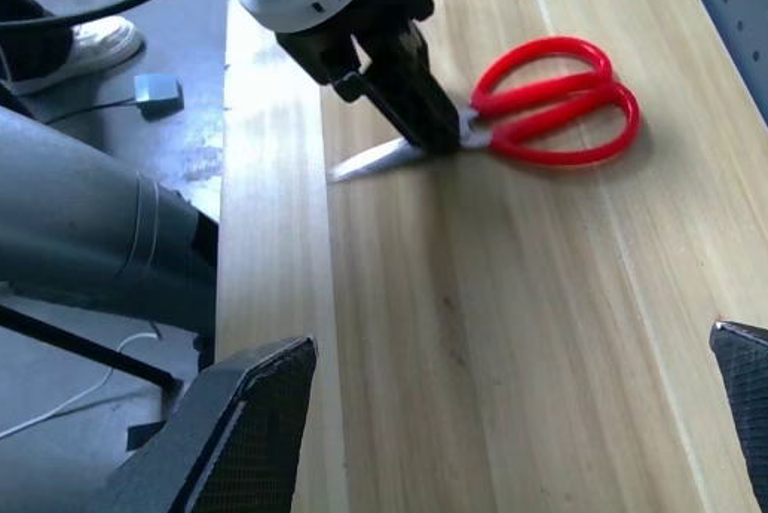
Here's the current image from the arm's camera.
Prompt: Find the true width of the red-handled scissors.
A: 8.8 centimeters
B: 13.1 centimeters
Response: A: 8.8 centimeters

Prompt: distance from camera to the red-handled scissors?
A: 32.1 centimeters
B: 68.2 centimeters
C: 15.1 centimeters
Response: A: 32.1 centimeters

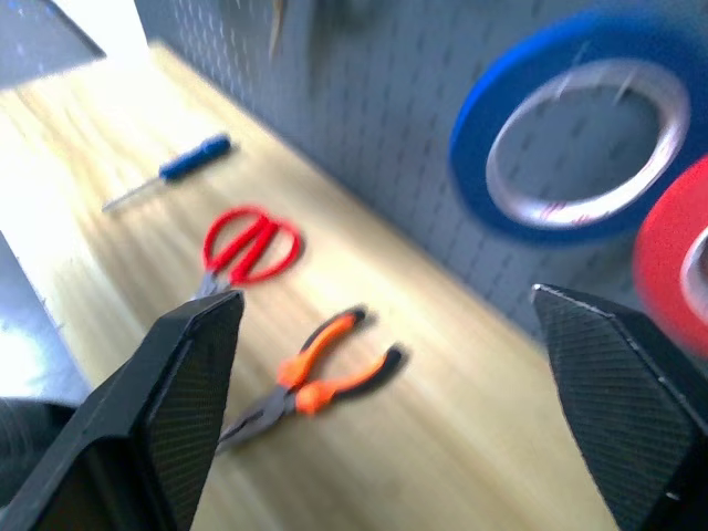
Prompt: distance from camera to the blue screwdriver?
A: 24.8 centimeters
B: 48.3 centimeters
C: 12.7 centimeters
D: 94.3 centimeters
Response: B: 48.3 centimeters

